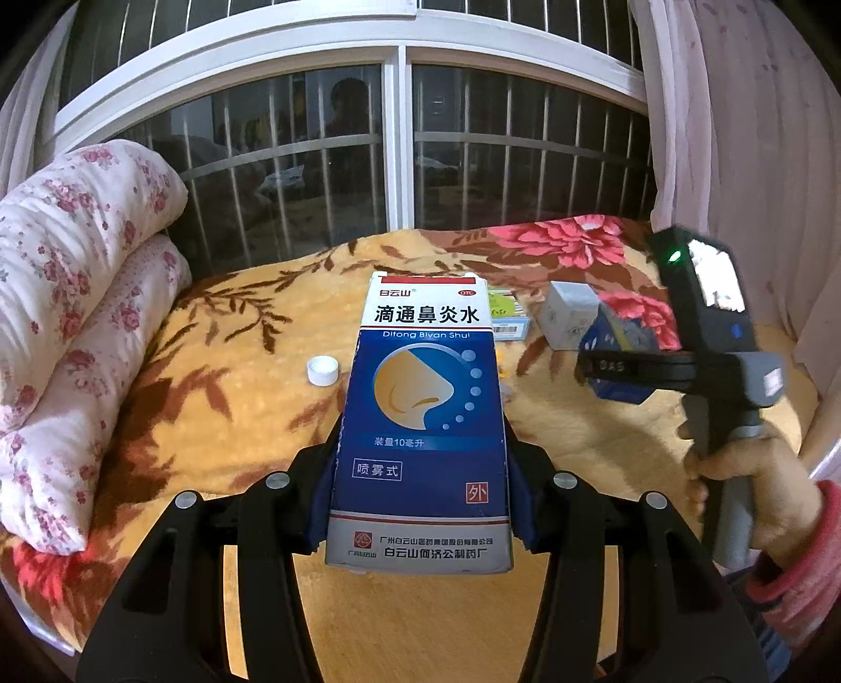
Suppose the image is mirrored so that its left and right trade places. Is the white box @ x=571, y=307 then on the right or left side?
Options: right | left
left
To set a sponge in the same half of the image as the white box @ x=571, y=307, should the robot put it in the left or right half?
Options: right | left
right
